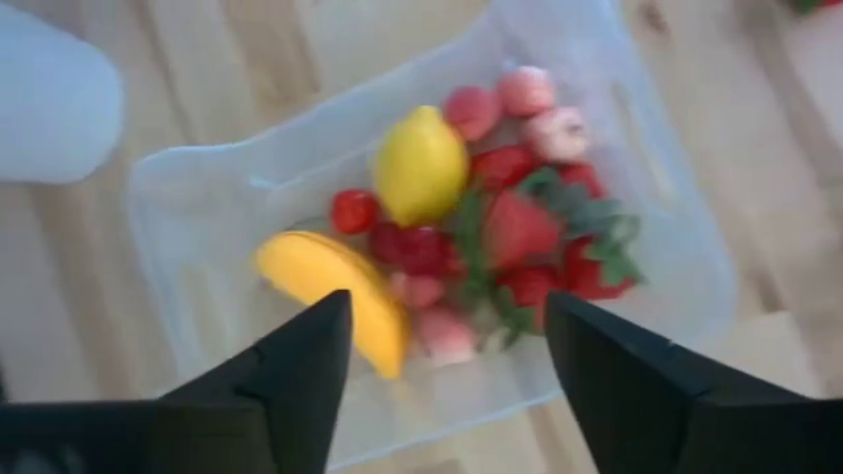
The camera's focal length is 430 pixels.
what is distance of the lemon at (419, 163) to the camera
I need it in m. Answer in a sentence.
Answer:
Relative to the camera, the lemon at (419, 163) sits at a depth of 0.191 m.
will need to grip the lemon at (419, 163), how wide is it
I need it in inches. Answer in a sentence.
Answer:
The true width of the lemon at (419, 163) is 1.8 in.
